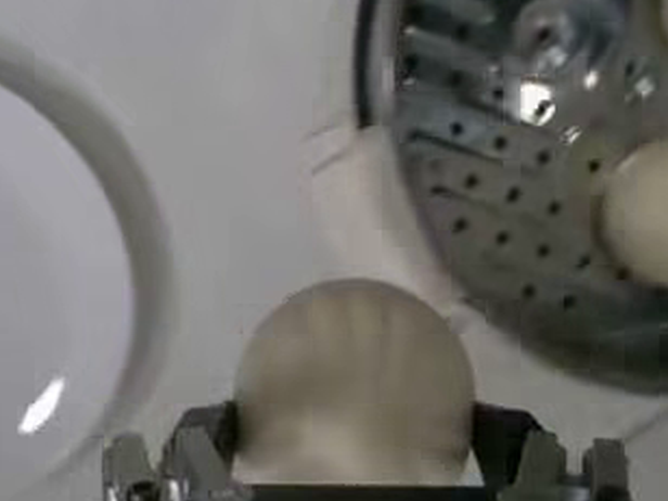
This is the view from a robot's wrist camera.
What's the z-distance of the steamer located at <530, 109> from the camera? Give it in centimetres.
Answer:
36.9cm.
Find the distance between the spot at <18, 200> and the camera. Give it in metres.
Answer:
0.471m.
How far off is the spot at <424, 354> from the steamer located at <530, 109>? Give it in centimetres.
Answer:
18.8cm.
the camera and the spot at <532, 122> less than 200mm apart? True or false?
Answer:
False.
